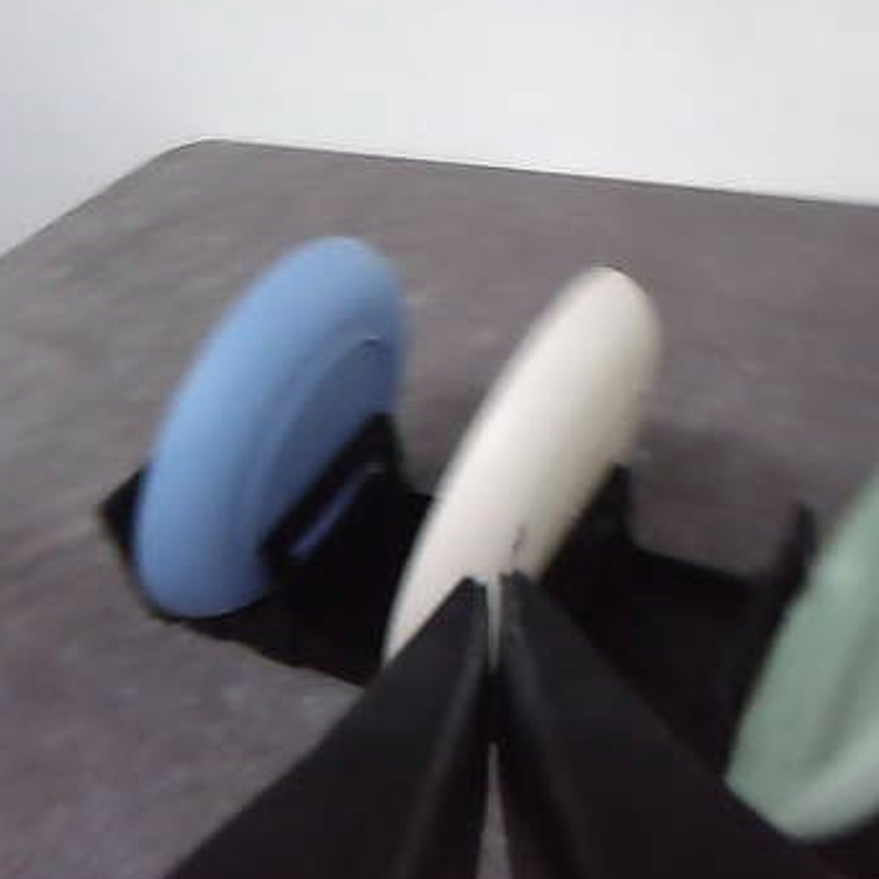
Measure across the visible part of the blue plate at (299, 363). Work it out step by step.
Real size ≈ 18.6 cm
Edges: (146, 596), (380, 257)
Apparent size = √((380 − 146)² + (596 − 257)²) = 412 px
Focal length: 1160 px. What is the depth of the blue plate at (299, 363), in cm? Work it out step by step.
Distance = focal length × real size ÷ apparent size = 1160 × 18.6 ÷ 412 = 52.4 cm
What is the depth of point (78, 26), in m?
1.16
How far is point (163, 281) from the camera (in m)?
0.93
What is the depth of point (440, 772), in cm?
8.3
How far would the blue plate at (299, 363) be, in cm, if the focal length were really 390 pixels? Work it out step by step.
Distance = focal length × real size ÷ apparent size = 390 × 18.6 ÷ 412 = 17.6 cm
